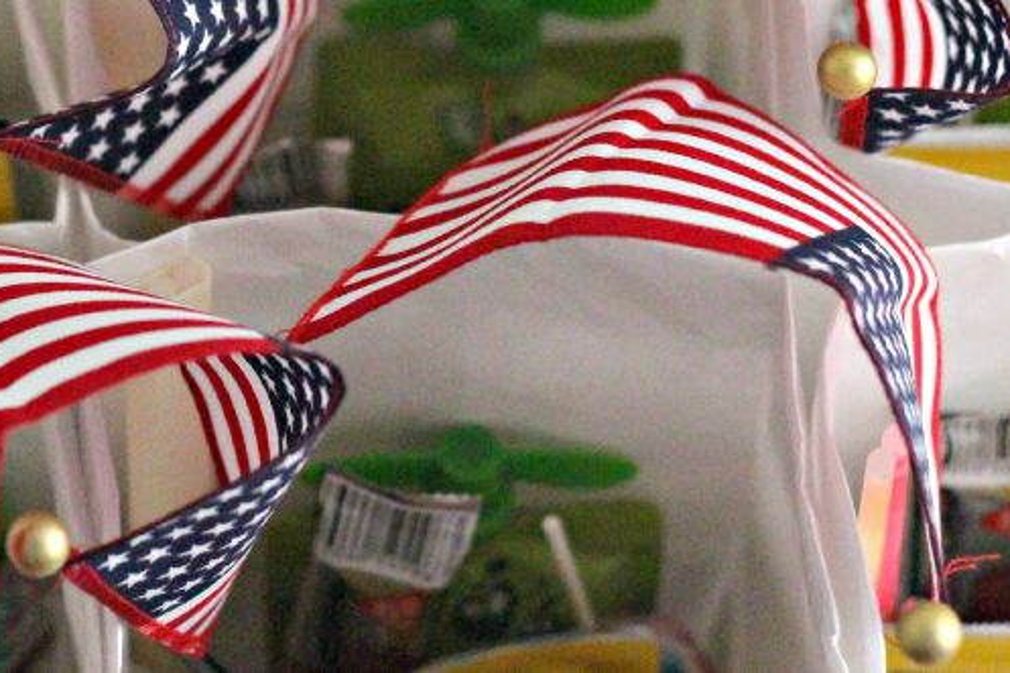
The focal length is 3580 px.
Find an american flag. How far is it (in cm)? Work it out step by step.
Location: (679, 202)
Edge pixels: (442, 181), (935, 283)
Span in pixels = sqrt((935 - 442)^2 + (283 - 181)^2) = 503 px
True span ≈ 7.9 cm
Distance = focal length * true span / span in pixels = 3580 * 7.9 / 503 = 56.2 cm
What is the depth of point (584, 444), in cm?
61.9
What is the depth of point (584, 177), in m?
0.564
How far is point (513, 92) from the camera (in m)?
0.668
